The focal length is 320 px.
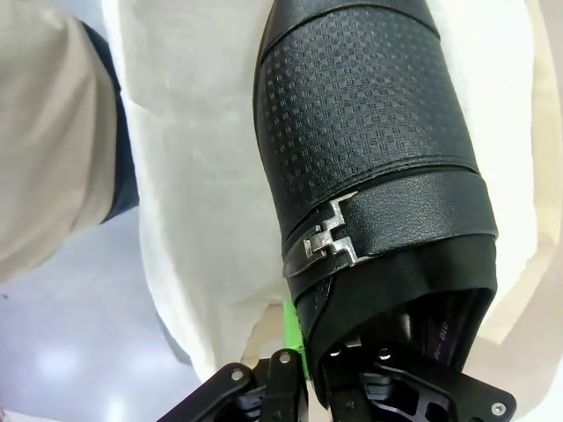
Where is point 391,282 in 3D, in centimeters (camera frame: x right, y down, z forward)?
(3.4, 2.1, 9.6)

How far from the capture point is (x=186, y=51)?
26.5cm

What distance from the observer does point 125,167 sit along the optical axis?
1.311 feet

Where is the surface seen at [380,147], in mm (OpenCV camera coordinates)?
(33, -24, 104)

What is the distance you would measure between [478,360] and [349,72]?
18.72 inches

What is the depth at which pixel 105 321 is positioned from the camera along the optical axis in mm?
1341

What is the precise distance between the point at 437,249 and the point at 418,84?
6.3 centimetres

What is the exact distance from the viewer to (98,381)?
4.790 feet

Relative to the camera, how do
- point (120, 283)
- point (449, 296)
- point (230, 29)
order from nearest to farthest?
point (449, 296), point (230, 29), point (120, 283)

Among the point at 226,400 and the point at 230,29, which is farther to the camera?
the point at 230,29

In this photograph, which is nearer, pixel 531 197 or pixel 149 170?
pixel 149 170

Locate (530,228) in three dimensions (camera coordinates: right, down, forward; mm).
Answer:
(318, 15, 324)

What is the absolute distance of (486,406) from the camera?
64mm

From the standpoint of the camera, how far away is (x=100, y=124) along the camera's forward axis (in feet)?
1.062

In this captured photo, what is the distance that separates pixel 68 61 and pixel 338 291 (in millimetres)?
344

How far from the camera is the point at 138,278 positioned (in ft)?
4.215

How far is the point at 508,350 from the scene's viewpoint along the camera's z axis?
38.8cm

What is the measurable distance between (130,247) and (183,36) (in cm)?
117.2

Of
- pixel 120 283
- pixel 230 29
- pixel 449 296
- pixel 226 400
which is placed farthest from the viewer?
pixel 120 283

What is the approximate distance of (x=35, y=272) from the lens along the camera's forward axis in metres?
1.255

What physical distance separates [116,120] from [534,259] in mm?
536

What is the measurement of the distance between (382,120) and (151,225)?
156 mm

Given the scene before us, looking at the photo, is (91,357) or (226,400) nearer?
(226,400)
